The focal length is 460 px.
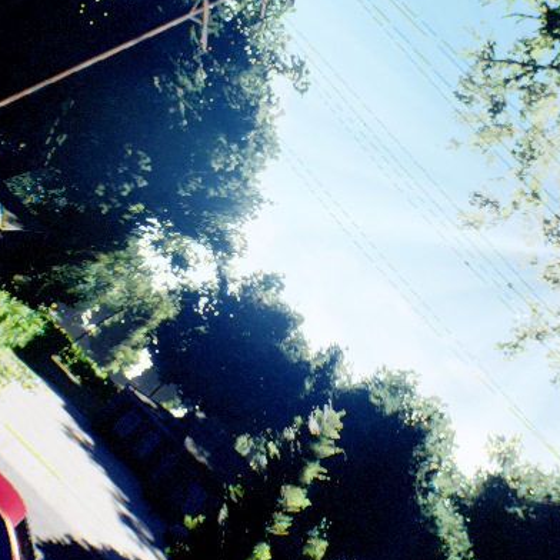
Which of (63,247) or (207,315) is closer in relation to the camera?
(63,247)

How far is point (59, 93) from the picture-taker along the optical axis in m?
31.1

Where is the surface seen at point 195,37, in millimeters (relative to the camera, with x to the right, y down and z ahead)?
(-5903, -17147, 31430)

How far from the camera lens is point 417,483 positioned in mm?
40980

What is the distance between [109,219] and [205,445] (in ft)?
67.6

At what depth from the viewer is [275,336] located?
57.0 metres

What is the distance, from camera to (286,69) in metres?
39.8

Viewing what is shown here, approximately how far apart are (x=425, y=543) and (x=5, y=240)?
3831 cm

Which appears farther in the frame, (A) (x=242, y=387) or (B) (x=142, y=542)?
(A) (x=242, y=387)

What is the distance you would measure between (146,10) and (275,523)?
31.5 metres

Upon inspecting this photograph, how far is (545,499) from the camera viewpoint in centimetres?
6311

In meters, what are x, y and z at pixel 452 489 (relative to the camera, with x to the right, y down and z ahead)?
(17.17, 20.30, 45.86)

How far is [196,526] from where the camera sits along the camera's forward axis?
2095cm

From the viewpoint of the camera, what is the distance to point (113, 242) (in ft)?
145

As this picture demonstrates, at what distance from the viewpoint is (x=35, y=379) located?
3209 centimetres

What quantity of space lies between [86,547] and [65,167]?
30389mm

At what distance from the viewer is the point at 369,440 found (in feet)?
134

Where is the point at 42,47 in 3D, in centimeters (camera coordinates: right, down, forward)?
(-1511, -1510, 3014)

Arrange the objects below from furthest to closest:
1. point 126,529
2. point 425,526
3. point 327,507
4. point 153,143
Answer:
point 327,507 → point 153,143 → point 425,526 → point 126,529

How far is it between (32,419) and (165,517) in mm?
10192

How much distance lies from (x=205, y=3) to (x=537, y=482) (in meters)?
79.9

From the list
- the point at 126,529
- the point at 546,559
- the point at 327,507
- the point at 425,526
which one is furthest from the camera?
the point at 546,559
